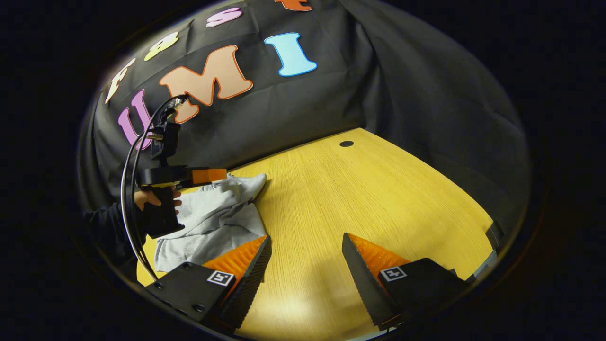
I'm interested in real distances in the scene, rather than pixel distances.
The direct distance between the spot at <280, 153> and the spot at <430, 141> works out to 711mm.
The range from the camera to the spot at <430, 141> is 507mm.
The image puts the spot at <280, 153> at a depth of 662mm.
